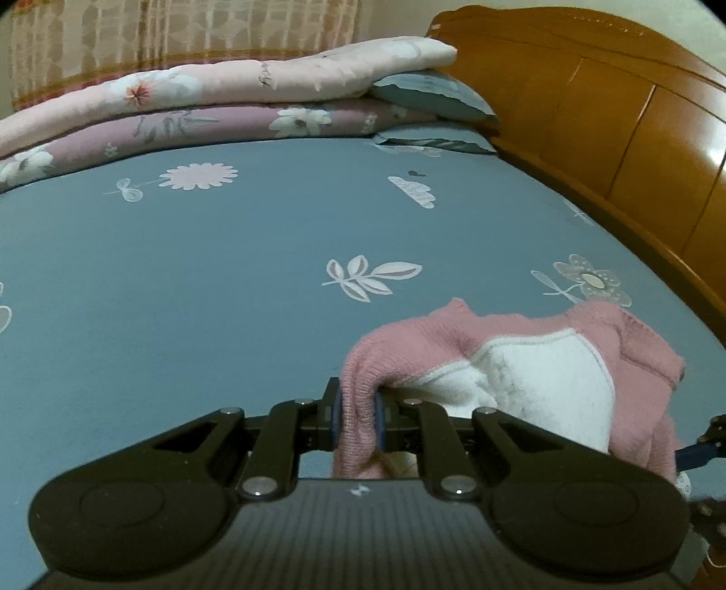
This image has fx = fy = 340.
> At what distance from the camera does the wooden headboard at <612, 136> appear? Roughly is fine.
Around 62 centimetres.
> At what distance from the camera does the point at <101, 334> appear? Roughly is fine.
Around 26 centimetres.
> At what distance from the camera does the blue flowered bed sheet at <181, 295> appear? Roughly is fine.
Around 31 centimetres.
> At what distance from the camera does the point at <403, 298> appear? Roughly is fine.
Around 36 centimetres.
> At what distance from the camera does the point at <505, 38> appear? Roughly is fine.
Around 85 centimetres.
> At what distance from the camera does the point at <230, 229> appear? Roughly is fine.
Around 41 centimetres.
